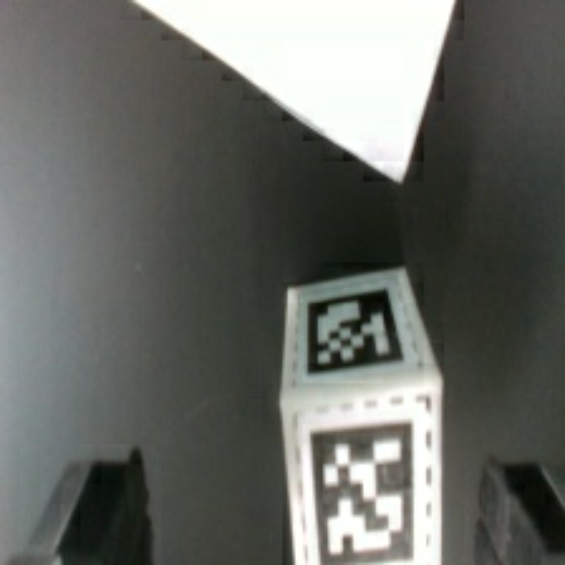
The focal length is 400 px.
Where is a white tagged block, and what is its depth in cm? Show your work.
Location: (361, 417)
Opposite edges: (283, 416), (440, 416)
Size in pixels = 440 - 283 = 157 px
Physical size ≈ 3.0 cm
Distance from the camera = focal length * physical size / size in pixels = 400 * 3.0 / 157 = 7.6 cm
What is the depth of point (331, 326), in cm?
9.2
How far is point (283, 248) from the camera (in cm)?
10.3
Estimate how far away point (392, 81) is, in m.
0.092
